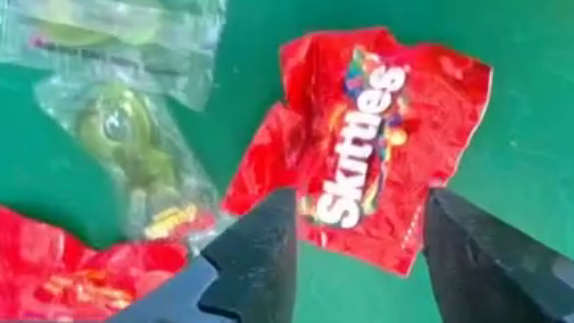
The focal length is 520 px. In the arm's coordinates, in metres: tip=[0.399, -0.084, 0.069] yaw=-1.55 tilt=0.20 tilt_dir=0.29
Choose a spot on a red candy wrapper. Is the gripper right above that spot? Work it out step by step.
Red candy wrapper: pixel (361, 142)
Spot straight below the gripper: (366, 152)
Gap right in the image ≈ -0.002 m
Gap up in the image ≈ 0.004 m
Image right, in the arm's axes = (cos(yaw), sin(yaw)) = (cos(-1.55), sin(-1.55)) = (0.021, -1.000)
Image up, in the arm's axes = (-sin(yaw), cos(yaw)) = (1.000, 0.021)
Move = gap right × image right + gap up × image up = -0.002 × (0.021, -1.000) + 0.004 × (1.000, 0.021) = (0.004, 0.002) m
Target = tip + move = (0.399, -0.084) + (0.004, 0.002) = (0.403, -0.082) m
Length of the move = √(0.004² + 0.002²) = 0.004 m
Lined up (within 0.02 m)? 0.004 < 0.02, so yes
